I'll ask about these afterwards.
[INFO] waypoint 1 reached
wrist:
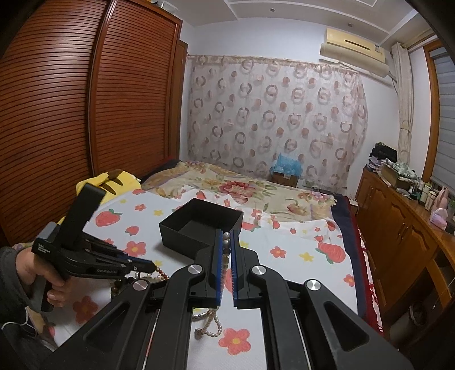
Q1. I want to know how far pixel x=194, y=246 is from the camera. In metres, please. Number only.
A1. 0.295

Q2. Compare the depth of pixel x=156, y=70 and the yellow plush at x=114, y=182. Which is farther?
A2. pixel x=156, y=70

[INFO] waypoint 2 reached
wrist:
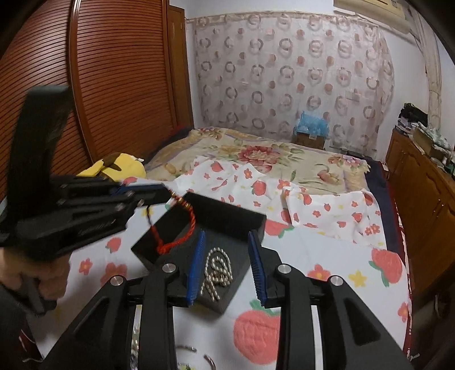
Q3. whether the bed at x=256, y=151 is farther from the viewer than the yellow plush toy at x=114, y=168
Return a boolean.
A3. true

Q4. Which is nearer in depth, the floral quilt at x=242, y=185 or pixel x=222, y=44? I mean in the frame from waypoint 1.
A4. floral quilt at x=242, y=185

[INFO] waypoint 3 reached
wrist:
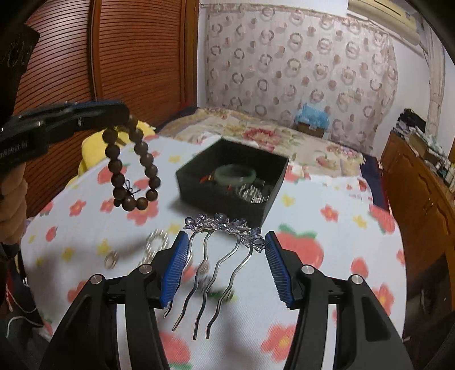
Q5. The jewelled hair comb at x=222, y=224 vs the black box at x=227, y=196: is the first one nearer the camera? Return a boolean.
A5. true

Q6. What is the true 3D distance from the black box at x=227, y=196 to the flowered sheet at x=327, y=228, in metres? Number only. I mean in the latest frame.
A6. 0.162

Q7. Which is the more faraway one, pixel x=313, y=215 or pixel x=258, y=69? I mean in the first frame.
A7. pixel x=258, y=69

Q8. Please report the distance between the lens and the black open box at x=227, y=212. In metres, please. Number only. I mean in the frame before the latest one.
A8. 0.246

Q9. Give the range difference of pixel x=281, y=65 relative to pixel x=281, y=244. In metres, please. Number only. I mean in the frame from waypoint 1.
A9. 1.241

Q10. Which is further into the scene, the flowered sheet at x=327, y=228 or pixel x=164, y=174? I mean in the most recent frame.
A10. pixel x=164, y=174

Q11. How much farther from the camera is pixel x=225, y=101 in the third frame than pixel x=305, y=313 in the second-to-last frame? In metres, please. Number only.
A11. 2.025

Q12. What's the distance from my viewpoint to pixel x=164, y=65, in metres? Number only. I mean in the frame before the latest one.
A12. 0.951

